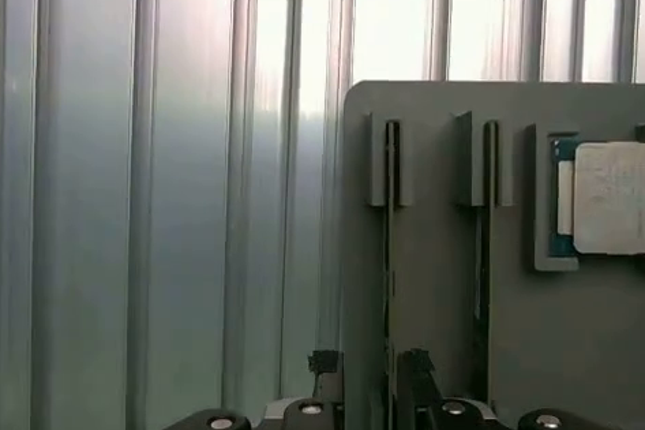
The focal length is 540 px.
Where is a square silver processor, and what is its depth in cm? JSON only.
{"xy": [625, 180], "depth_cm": 20.4}
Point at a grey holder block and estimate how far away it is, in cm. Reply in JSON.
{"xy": [540, 135], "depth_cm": 20.7}
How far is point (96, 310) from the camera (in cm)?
22.0
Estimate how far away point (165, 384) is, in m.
0.22
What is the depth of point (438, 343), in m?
0.22
